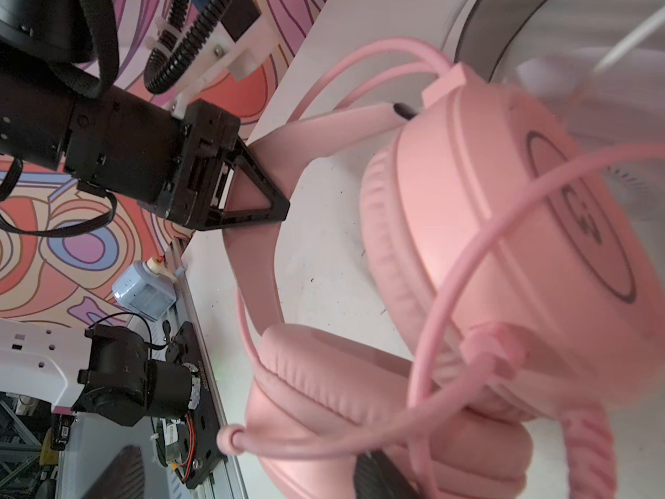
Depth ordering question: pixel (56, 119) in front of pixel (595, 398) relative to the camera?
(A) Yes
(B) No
(B)
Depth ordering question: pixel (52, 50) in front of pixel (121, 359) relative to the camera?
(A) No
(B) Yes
(B)
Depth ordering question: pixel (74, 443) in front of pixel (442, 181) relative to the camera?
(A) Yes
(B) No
(B)
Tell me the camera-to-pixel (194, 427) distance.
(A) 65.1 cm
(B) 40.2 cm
(B)
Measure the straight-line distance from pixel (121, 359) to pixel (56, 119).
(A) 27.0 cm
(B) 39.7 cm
(A)
